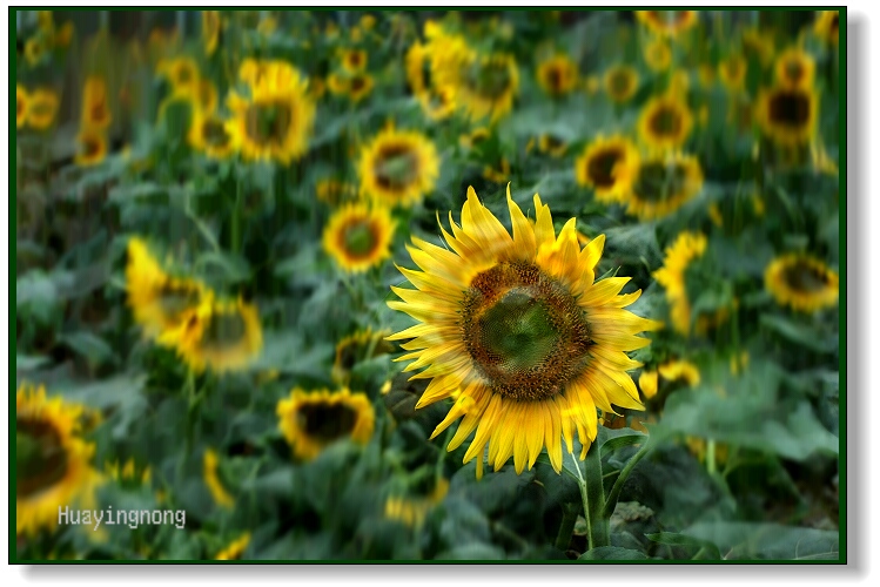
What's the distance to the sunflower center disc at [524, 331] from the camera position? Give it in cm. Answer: The depth is 95.1 cm.
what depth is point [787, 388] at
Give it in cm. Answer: 97.7 cm or so.
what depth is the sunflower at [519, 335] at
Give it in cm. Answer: It's about 95.2 cm away.
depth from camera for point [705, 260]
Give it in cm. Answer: The depth is 97.7 cm.
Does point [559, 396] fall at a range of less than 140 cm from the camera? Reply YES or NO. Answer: YES
